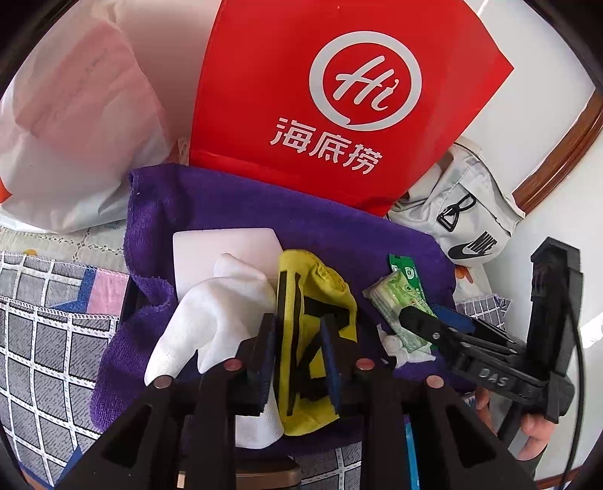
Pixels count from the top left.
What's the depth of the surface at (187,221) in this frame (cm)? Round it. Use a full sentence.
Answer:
The camera is separated from the surface at (187,221) by 18cm.
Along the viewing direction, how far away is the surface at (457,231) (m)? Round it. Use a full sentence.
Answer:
The surface at (457,231) appears at a camera distance of 0.27m.
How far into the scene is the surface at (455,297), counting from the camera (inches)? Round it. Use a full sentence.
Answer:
The distance between the lens and the surface at (455,297) is 12in.
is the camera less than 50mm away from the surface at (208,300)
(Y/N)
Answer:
N
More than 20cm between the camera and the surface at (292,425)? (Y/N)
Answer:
N
